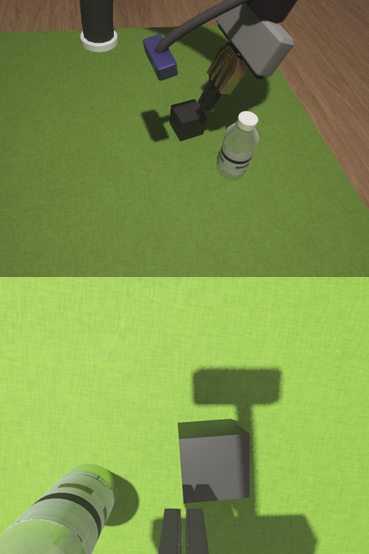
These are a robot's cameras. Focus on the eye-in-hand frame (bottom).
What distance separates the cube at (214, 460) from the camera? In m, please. about 0.153 meters
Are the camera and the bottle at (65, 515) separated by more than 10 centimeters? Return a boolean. true
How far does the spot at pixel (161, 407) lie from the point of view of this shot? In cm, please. about 19.4 centimeters
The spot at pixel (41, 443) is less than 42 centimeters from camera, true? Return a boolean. true
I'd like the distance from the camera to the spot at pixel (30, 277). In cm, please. about 16.8 centimeters
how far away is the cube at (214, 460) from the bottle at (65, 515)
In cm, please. about 10.5 centimeters
